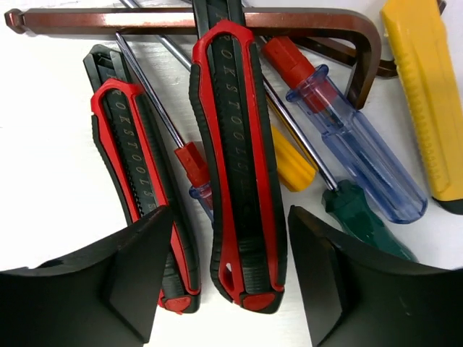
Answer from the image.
**Question:** If the picture were gradually cropped from its right side, which of the brown L-shaped hex key at (173, 22) or the long yellow handle at (427, 95) would survive longer?
**Answer:** The brown L-shaped hex key

**Question:** If you rotated this photo by 180 degrees, would the brown L-shaped hex key at (173, 22) be the higher of the two, compared with the long yellow handle at (427, 95)?
**Answer:** No

